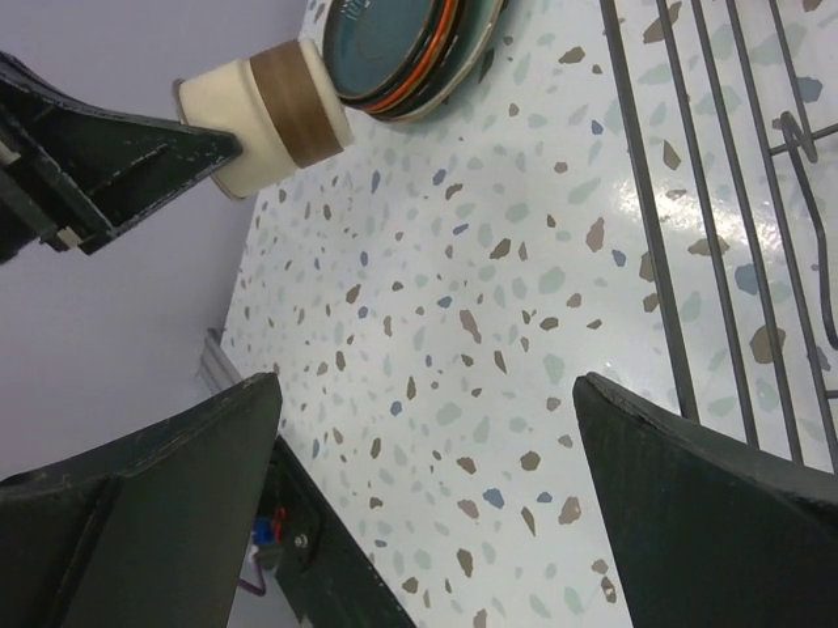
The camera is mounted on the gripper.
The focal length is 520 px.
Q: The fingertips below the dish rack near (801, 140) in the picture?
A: Yes.
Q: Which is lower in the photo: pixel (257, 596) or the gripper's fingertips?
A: In the photo, pixel (257, 596) appears lower than the gripper's fingertips.
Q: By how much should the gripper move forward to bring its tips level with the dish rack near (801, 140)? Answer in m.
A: Close to 0.136 meters.
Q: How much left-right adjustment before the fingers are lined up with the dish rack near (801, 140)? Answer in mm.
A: For the dish rack near (801, 140): 175 millimeters right.
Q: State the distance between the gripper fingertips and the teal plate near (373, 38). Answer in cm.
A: The gap is 38.0 centimeters.
